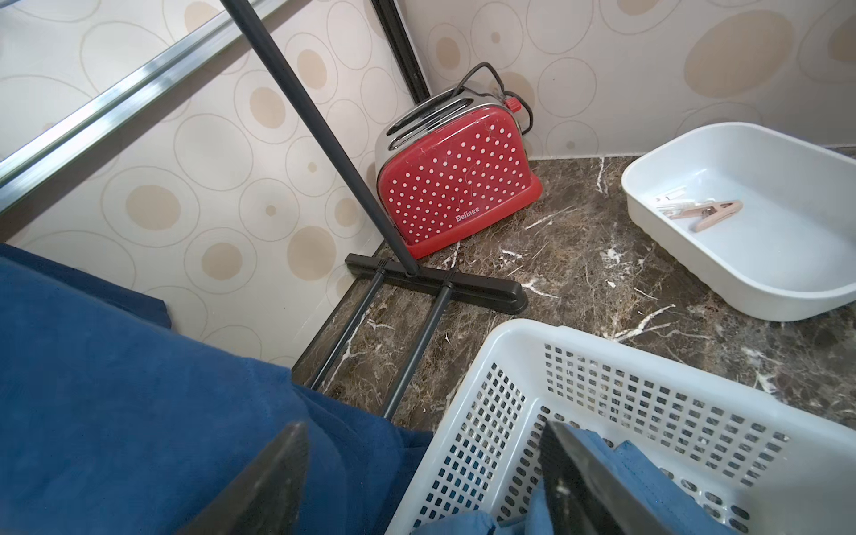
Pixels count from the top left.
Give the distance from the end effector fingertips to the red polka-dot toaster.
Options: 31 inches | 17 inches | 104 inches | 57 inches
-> 17 inches
